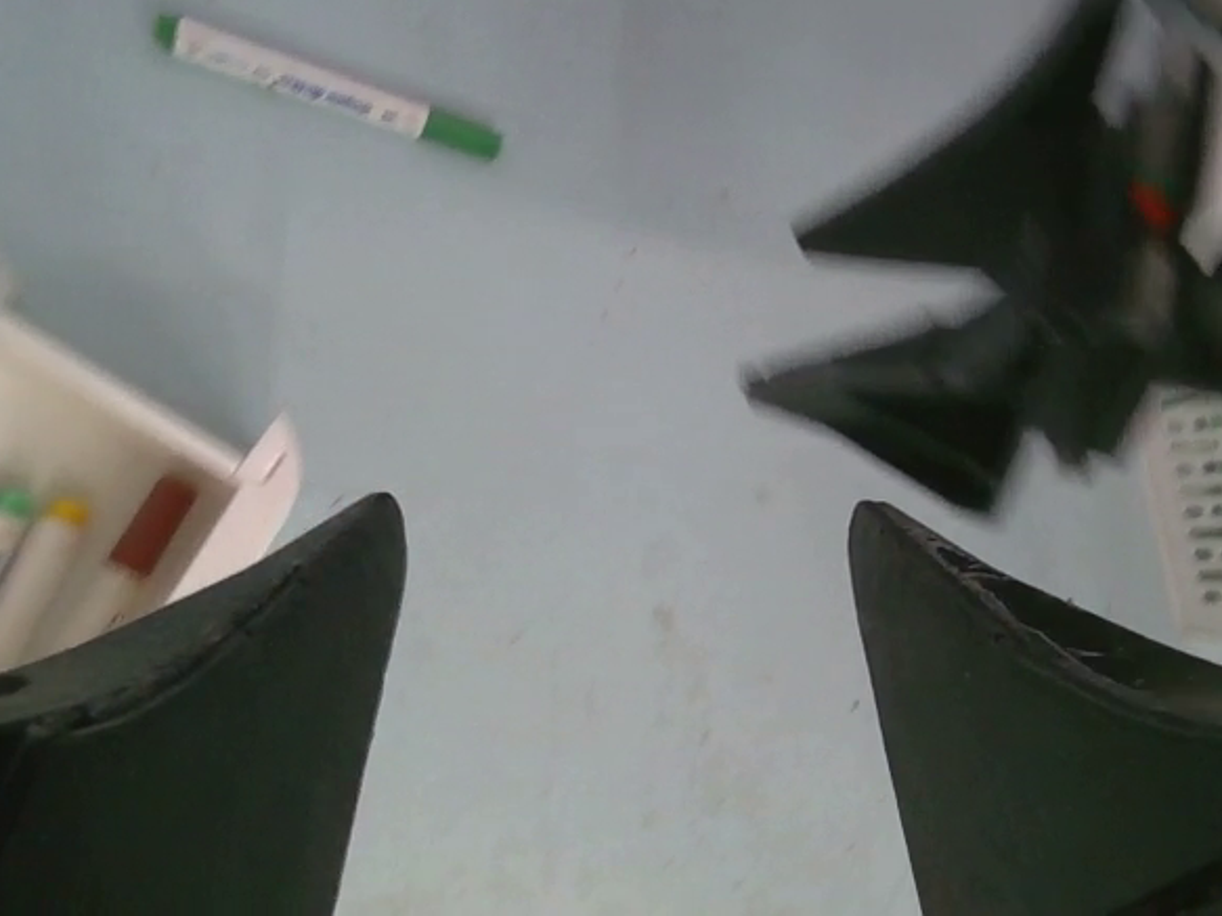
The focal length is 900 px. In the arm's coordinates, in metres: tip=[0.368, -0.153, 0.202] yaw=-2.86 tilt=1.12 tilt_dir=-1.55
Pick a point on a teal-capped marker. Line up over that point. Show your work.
Teal-capped marker: pixel (202, 45)
Going straight down, the gripper lands at: (363, 549)
Offset right in the picture ≈ -0.065 m
Offset up in the picture ≈ 0.169 m
Picture right, in the arm's axes = (cos(yaw), sin(yaw)) = (cos(-2.86), sin(-2.86)) = (-0.961, -0.278)
Picture up, in the arm's axes = (-sin(yaw), cos(yaw)) = (0.278, -0.961)
Move = offset right · picture right + offset up · picture up = -0.065 · (-0.961, -0.278) + 0.169 · (0.278, -0.961) = (0.109, -0.144) m
New position = tip + move = (0.368, -0.153) + (0.109, -0.144) = (0.477, -0.297) m
Distance to move = √(0.109² + (-0.144)²) = 0.181 m
Already lined up (within 0.02 m)? 0.181 ≥ 0.02, so no
